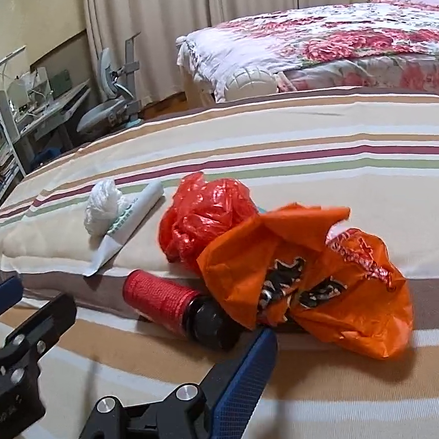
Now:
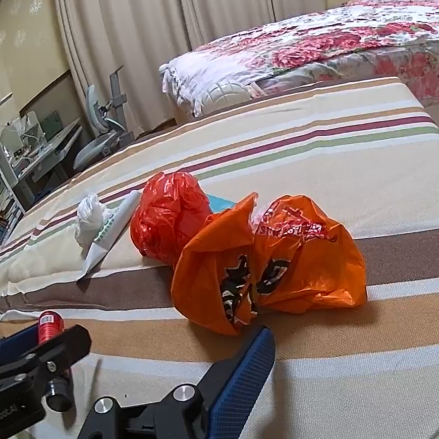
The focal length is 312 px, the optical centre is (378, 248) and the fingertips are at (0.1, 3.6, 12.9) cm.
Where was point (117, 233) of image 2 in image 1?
[134, 227]
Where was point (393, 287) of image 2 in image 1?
out of view
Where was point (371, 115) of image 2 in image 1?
[420, 137]
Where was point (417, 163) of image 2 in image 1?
out of view
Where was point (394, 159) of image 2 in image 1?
out of view
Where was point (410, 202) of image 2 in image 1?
out of view
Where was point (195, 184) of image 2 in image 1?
[247, 196]
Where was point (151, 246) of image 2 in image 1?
[190, 258]
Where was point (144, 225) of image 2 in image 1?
[182, 233]
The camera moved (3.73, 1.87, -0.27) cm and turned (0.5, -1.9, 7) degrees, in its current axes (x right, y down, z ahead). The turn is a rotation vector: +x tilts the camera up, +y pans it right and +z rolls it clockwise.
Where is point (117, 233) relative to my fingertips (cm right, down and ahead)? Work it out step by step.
Same point in image 1: (134, 227)
Lens distortion: too large to triangulate
Depth ≈ 18.7 cm
Right of the camera ≈ -21.2 cm
Down from the camera ≈ -1.2 cm
From the fingertips = (right, down, depth) − fingertips = (-21.2, -1.2, 18.7) − (0.1, 3.6, 12.9) = (-21.3, -4.8, 5.8) cm
Between the fingers? no
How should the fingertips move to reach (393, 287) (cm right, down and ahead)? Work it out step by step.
Same point in image 1: out of view, so can't triangulate
Depth ≈ 13.6 cm
Right of the camera = (x − centre x) × depth / focal length = (393 − 378) × 13.6 / 312 = 0.7 cm
Down from the camera = (y − centre y) × depth / focal length = (287 − 248) × 13.6 / 312 = 1.7 cm
From the fingertips = (right, down, depth) − fingertips = (0.7, 1.7, 13.6) − (0.1, 3.6, 12.9) = (0.6, -1.9, 0.7) cm
Between the fingers? maybe
